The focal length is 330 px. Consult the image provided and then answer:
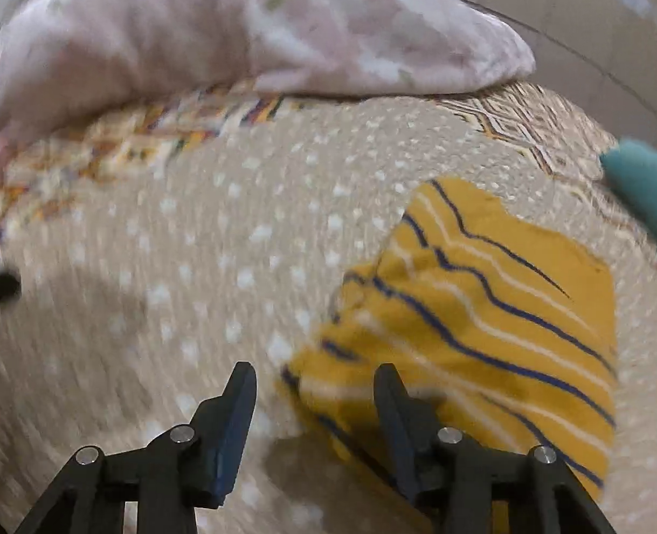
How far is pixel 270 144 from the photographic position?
35.0cm

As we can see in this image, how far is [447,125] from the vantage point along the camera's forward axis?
1.522ft

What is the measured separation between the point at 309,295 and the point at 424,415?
0.156 metres

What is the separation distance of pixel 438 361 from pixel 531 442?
0.212ft

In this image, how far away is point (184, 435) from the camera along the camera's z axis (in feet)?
0.234

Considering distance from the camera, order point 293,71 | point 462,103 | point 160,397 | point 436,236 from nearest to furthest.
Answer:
point 160,397
point 436,236
point 293,71
point 462,103

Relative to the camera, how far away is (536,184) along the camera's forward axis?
0.403 m

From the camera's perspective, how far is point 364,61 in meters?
0.442

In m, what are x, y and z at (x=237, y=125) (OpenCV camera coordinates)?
(-0.112, -0.179, 0.380)

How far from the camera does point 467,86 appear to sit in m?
0.582

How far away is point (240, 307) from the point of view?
21.9 centimetres

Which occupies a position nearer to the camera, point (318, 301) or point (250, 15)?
point (318, 301)

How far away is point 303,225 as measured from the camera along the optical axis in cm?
27.6

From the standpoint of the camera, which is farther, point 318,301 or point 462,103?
point 462,103

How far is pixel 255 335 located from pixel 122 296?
10.3 centimetres

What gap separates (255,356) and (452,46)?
2.086 ft

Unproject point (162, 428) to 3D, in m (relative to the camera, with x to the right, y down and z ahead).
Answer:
(-0.095, 0.092, 0.157)

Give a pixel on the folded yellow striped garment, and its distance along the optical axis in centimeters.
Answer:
(486, 312), 18.0 centimeters
